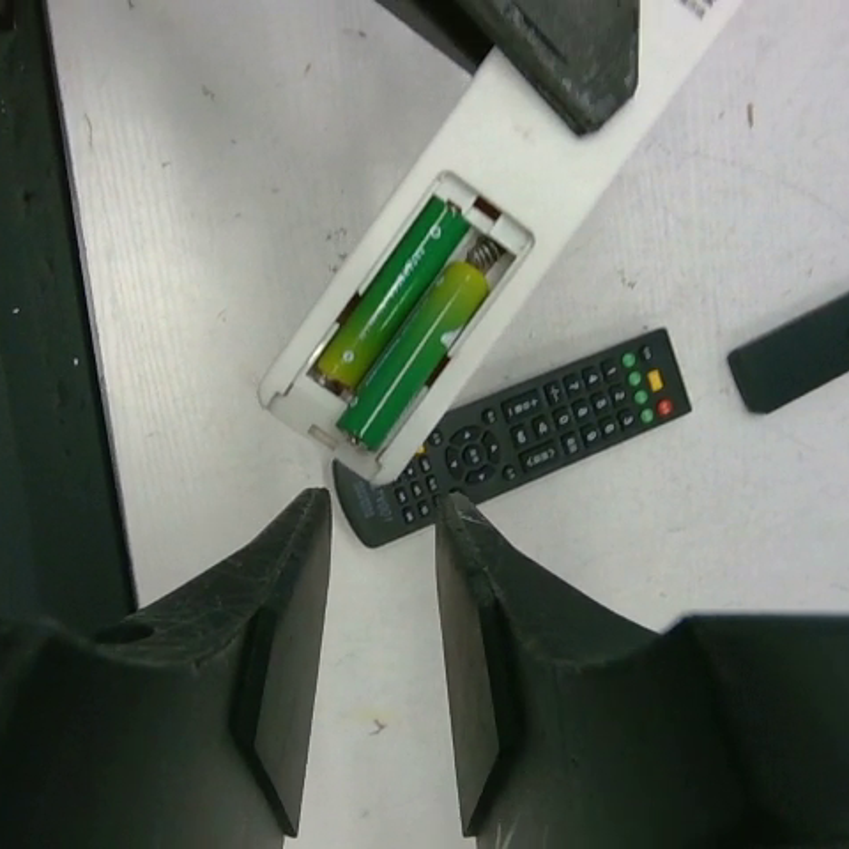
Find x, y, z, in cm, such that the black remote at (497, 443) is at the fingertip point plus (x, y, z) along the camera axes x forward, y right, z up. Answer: 18.2, 5.2, 0.9
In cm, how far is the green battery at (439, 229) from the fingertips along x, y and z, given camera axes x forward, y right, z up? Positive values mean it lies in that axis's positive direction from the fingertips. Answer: -1.0, 1.2, 5.7
